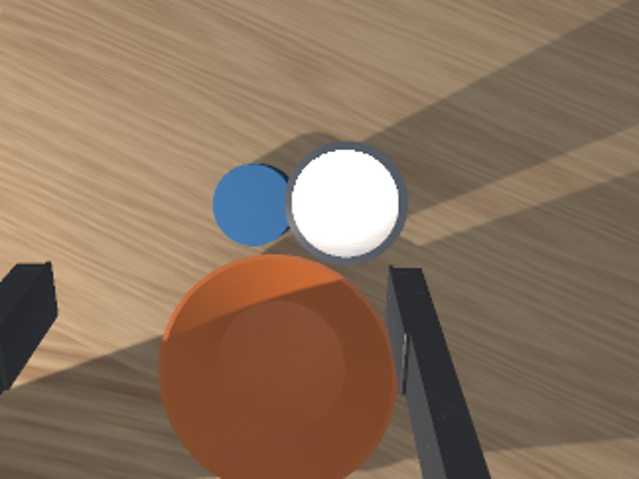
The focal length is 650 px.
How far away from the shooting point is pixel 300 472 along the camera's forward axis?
41.3 centimetres

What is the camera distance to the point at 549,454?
1.355 feet

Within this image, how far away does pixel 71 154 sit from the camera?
0.42 m

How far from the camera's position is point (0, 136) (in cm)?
42.7

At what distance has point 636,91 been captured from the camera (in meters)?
0.38

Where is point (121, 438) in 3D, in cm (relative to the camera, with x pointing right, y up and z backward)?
(-13.1, -12.9, -44.2)

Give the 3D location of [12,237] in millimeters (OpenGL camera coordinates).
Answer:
(-205, 2, -434)

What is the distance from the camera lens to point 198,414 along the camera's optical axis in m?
0.42

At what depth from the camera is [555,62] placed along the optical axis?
384mm

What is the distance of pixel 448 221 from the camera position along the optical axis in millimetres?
403
